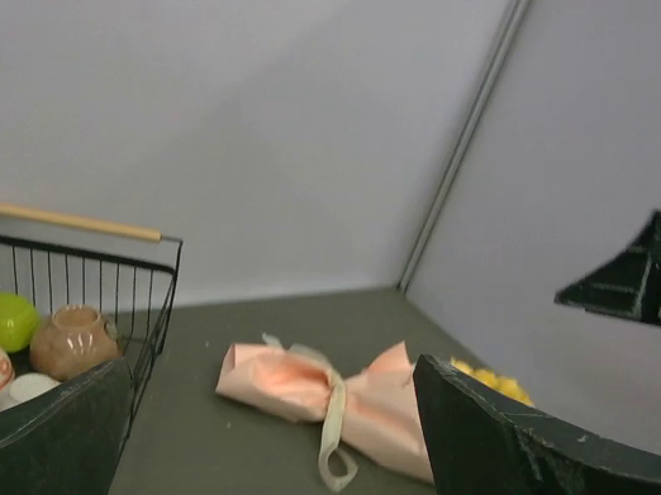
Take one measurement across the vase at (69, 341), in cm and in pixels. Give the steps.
Real span ≈ 11.4 cm
Edges: (31, 359), (109, 324)
Span in the image = √((109 - 31)² + (359 - 324)²) = 85 px
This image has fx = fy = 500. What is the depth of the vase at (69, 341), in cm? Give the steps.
Distance from the camera = focal length × real span / span in the image = 500 × 11.4 / 85 = 67.1 cm
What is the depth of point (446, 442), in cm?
12.3
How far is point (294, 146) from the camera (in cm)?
90.9
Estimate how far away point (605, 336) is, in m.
0.873
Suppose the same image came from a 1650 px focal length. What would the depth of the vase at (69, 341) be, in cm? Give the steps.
Distance from the camera = focal length × real span / span in the image = 1650 × 11.4 / 85 = 221.3 cm
